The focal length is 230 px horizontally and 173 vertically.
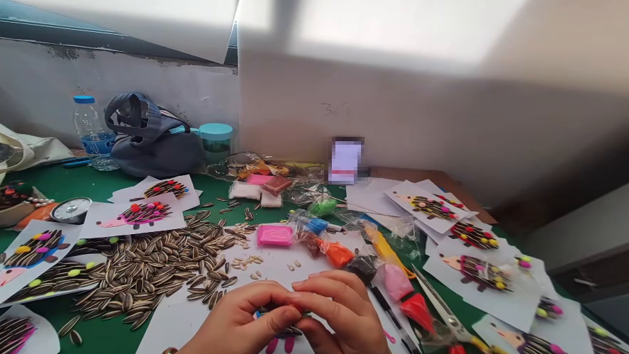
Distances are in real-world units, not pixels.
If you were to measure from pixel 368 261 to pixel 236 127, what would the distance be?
46.9 cm

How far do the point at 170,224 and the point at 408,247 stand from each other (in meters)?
0.461

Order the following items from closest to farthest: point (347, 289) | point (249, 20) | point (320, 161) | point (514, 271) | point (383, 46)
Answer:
point (347, 289), point (249, 20), point (383, 46), point (514, 271), point (320, 161)

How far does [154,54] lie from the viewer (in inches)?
14.79

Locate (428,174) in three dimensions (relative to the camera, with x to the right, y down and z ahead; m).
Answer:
(0.326, -0.014, 0.707)

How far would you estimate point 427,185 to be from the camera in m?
0.616

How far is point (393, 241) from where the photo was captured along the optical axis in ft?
1.580

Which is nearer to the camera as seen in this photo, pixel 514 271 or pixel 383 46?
pixel 383 46

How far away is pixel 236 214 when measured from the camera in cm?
47.8

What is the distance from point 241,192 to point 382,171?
16.11 inches

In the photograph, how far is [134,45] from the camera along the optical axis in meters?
0.357

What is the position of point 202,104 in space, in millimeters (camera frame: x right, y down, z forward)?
(-264, -225, 479)

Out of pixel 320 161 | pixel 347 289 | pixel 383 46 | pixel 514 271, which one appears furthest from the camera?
pixel 320 161

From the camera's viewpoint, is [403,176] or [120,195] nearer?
[120,195]

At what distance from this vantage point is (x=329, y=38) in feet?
1.239

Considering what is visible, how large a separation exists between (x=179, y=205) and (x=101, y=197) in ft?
1.054

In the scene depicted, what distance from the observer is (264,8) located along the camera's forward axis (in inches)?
12.99

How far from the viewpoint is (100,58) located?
372 millimetres

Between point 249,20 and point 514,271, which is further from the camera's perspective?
point 514,271

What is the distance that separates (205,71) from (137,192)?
364 mm

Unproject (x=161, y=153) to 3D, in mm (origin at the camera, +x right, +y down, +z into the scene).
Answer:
(-360, -73, 486)

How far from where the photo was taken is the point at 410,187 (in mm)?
595

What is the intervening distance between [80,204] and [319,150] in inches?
21.03
